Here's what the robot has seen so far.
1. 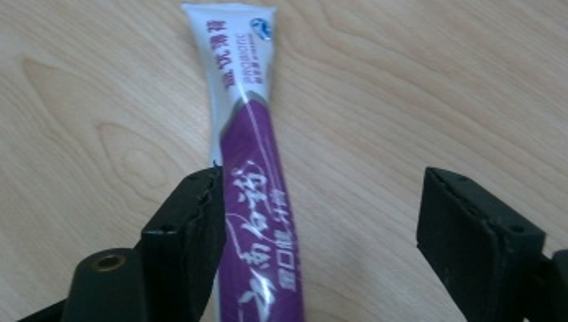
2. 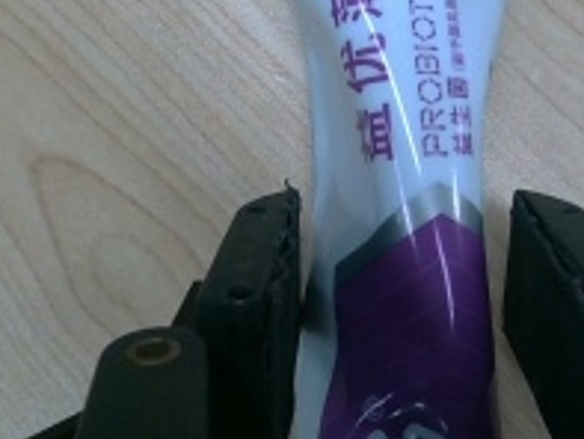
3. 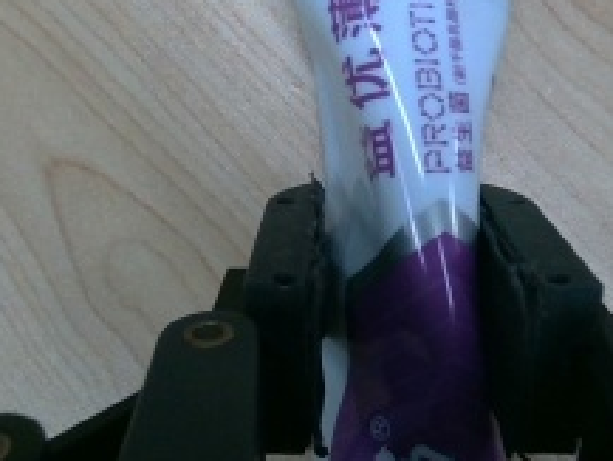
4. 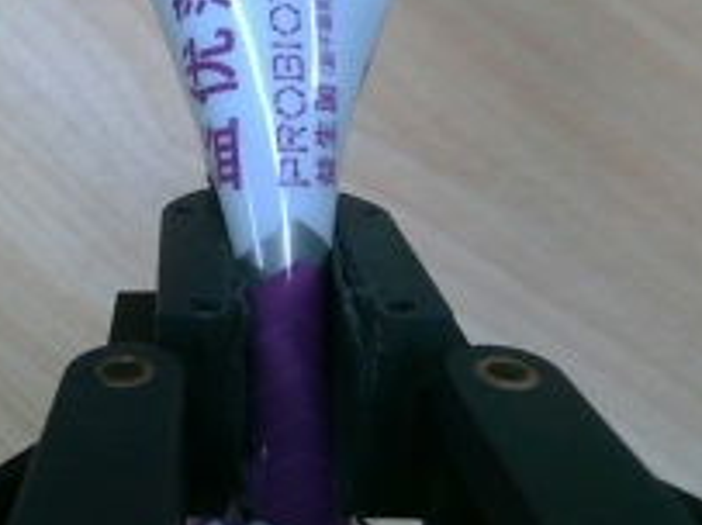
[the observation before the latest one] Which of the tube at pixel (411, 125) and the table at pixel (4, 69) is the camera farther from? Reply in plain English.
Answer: It's the table.
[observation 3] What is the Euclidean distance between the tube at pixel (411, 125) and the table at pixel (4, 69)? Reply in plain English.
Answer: 8.7 cm or so.
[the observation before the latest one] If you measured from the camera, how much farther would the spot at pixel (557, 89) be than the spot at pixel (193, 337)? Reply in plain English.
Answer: By about 4.0 cm.
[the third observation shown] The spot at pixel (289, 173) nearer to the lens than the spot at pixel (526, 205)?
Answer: no
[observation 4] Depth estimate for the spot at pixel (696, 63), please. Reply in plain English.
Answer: It's roughly 22.1 cm from the lens.
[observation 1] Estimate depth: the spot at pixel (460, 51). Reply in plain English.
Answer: Its depth is about 18.9 cm.
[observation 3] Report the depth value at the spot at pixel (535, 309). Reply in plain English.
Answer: It's about 7.0 cm away.
